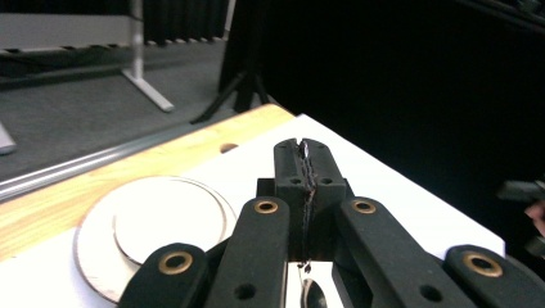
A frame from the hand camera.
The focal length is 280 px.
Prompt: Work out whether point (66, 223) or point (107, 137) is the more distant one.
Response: point (107, 137)

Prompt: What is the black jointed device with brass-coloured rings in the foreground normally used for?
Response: Gripping and picking things up

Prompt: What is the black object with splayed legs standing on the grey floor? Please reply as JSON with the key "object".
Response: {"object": "tripod-style stand"}

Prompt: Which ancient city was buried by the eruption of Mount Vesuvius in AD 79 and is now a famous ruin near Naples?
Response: The city was Pompeii.

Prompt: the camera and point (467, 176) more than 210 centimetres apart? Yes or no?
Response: no

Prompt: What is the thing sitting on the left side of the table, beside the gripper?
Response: It is a round, white dish, like a plate or shallow bowl.

